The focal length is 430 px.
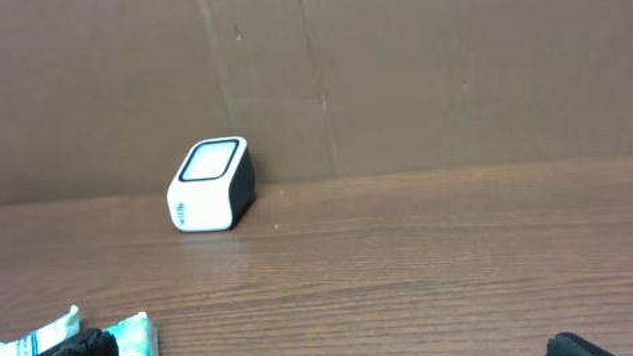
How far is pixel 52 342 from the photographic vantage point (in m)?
0.360

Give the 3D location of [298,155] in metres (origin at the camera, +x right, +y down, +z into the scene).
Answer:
(-0.026, -0.034, 0.662)

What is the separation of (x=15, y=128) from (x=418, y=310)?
787 millimetres

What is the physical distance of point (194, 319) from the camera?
0.411 m

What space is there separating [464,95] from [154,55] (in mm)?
448

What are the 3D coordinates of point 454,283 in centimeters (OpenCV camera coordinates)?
(12.5, 9.5, 38.2)

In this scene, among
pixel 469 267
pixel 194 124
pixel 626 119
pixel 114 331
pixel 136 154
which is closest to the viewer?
pixel 114 331

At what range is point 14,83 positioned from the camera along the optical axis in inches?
29.66

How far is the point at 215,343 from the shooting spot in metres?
0.375

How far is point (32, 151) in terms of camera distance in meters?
0.810

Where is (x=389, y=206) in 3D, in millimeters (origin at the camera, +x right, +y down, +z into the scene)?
(92, 36, 541)

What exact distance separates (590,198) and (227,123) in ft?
1.634

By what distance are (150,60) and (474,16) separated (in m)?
0.461

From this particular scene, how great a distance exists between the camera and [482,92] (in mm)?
555

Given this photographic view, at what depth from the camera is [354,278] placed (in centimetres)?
41.9

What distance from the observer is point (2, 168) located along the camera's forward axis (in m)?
0.851

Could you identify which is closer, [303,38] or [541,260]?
[541,260]

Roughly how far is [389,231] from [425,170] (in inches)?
6.63

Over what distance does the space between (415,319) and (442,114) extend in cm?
31.9

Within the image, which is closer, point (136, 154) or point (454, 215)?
point (454, 215)

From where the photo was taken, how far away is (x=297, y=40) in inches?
23.24

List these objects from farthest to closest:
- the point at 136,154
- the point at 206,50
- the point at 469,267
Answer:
the point at 136,154, the point at 206,50, the point at 469,267

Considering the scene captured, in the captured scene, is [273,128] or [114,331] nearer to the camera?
[114,331]
